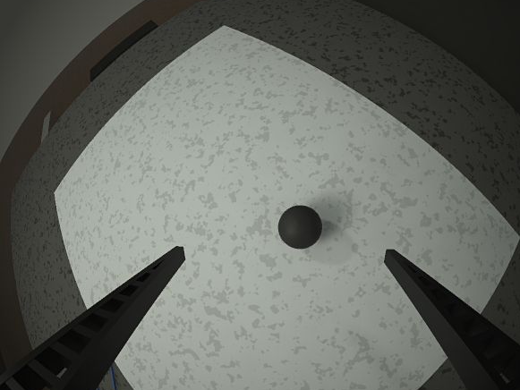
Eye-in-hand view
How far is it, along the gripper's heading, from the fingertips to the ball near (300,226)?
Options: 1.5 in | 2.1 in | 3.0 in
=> 2.1 in
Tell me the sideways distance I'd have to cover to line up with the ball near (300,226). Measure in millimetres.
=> 11 mm right
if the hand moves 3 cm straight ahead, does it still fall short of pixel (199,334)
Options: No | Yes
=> Yes
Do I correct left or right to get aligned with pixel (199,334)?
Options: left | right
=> left
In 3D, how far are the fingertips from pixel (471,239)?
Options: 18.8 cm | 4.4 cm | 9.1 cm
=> 18.8 cm
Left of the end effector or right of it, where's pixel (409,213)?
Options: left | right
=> right
